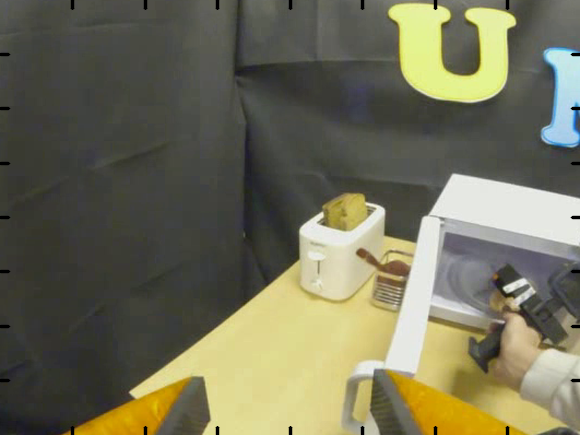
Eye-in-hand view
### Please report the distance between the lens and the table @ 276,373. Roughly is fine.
The depth is 561 millimetres.

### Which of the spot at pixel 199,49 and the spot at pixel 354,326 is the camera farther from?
I'd go with the spot at pixel 199,49.

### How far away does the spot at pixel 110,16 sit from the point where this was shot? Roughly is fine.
Looks like 656 millimetres.

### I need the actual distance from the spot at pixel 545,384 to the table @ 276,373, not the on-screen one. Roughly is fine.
Somewhere around 442 millimetres.

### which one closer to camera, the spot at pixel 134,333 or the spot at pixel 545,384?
Should be the spot at pixel 545,384.

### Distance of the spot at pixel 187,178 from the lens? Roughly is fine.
Approximately 977 millimetres.

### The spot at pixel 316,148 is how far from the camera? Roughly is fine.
1076 millimetres from the camera.

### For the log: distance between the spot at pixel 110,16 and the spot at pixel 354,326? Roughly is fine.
Looks like 1015 millimetres.

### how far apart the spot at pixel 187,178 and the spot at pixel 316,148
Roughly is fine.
~411 millimetres

